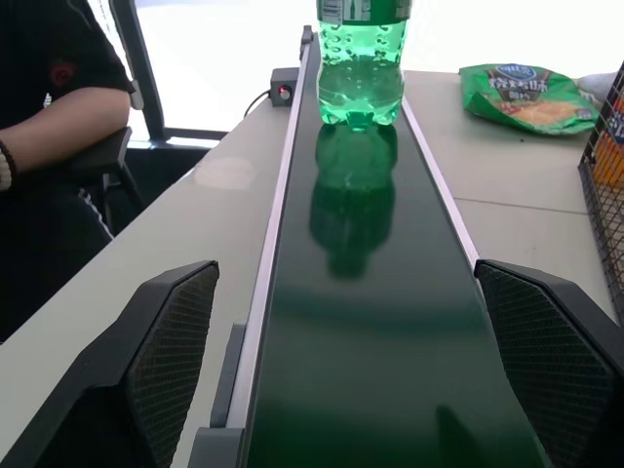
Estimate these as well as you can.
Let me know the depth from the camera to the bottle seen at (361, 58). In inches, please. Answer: 9.8 inches
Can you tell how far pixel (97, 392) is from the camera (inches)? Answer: 2.2 inches
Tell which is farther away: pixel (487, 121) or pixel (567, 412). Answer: pixel (487, 121)
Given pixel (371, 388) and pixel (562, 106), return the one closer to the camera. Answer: pixel (371, 388)
